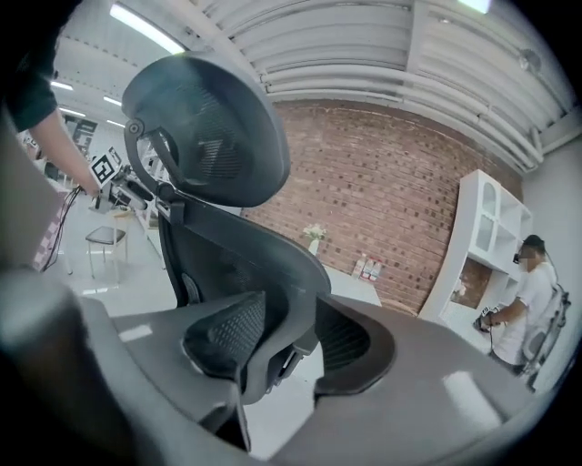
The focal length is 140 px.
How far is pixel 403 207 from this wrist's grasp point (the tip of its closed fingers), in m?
1.392

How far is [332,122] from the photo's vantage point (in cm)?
127.4

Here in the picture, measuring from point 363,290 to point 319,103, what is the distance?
2.045 meters

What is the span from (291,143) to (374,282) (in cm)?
167.0

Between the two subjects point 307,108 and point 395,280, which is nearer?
point 395,280

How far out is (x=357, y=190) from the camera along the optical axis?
118.3 centimetres

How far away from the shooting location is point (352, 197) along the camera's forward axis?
1202 millimetres

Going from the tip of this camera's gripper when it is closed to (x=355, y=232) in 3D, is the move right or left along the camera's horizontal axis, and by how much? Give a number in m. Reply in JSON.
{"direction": "right", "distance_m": 0.602}

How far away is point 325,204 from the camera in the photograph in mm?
1298

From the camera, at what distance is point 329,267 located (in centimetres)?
124.4

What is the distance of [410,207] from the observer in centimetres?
99.7

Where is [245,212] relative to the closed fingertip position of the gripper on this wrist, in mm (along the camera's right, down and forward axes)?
(-538, -229, 1547)

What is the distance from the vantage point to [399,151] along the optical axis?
3.349 feet

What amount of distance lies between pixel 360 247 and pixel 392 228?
333mm

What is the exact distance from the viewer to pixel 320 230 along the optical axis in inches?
46.61

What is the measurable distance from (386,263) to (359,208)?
21.82 inches

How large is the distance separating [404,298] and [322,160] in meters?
1.567

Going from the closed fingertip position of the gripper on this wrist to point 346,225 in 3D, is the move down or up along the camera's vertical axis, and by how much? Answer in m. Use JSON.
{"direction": "up", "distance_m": 0.066}

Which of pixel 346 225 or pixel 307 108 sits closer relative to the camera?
pixel 346 225

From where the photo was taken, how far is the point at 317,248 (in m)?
1.314

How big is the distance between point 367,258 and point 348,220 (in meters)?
0.384

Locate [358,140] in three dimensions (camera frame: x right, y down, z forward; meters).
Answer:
(0.694, -0.869, 1.174)

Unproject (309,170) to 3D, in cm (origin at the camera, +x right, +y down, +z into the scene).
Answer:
(20.3, -58.1, 136.2)

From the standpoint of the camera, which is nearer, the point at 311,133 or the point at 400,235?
the point at 400,235

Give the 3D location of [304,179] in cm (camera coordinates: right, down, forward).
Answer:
(14.7, -48.8, 138.4)
